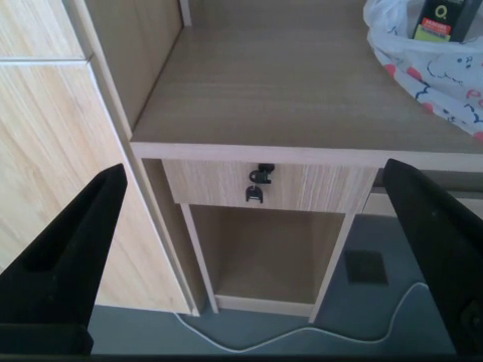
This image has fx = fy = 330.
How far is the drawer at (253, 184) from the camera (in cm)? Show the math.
Actual size ≈ 27.0 cm
Endpoints: (169, 181), (369, 190)
Size in the image = √((369 - 169)² + (190 - 181)²) = 200 px
Depth = focal length · actual size / size in the image = 330 · 27.0 / 200 = 44.5 cm
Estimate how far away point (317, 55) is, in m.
0.49
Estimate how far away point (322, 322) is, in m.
0.89
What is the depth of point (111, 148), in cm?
41.0
